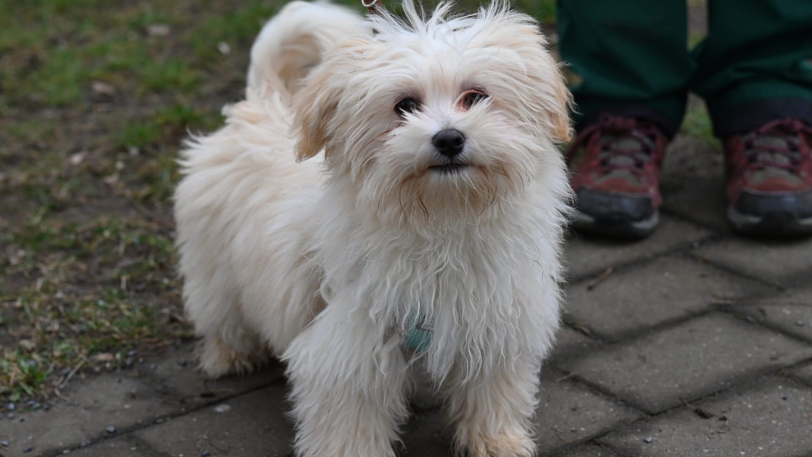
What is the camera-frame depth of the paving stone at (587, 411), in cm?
250.6
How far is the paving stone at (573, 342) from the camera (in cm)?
285.4
